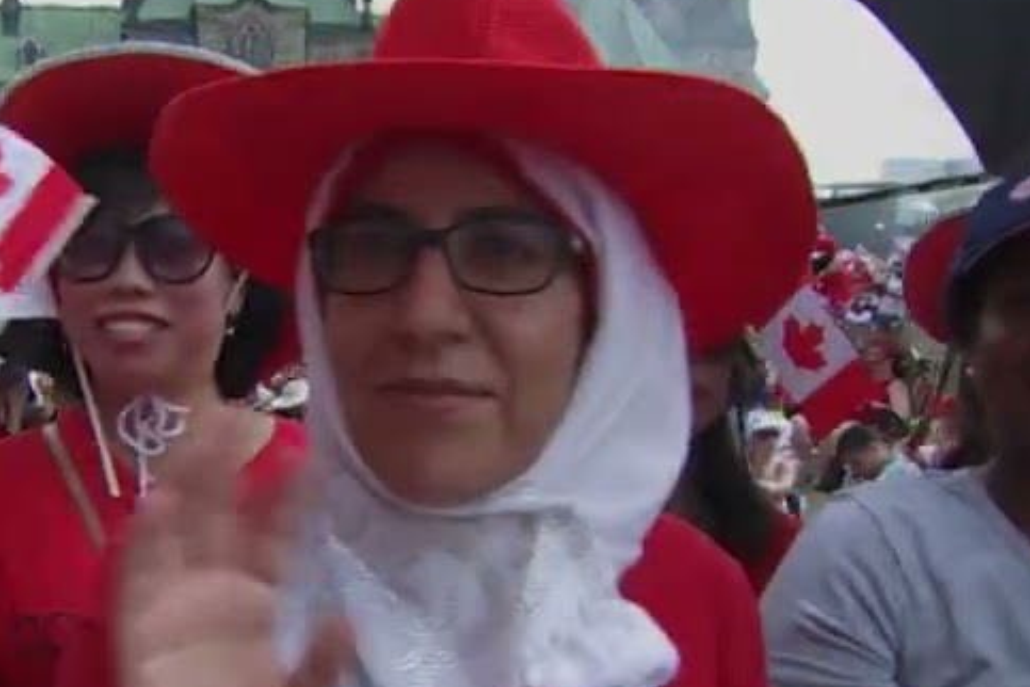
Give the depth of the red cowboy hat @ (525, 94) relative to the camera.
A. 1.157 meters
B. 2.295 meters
A

